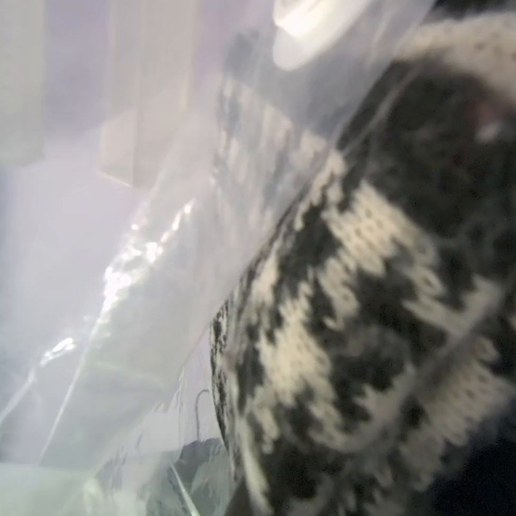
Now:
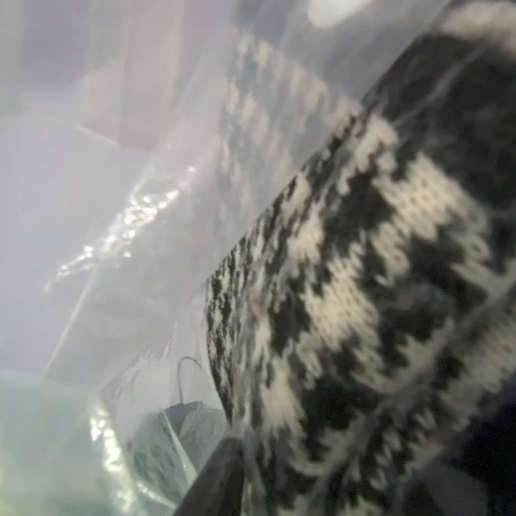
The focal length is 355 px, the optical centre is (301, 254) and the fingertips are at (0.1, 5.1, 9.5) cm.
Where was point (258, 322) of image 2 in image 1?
[229, 375]
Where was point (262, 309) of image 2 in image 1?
[230, 360]
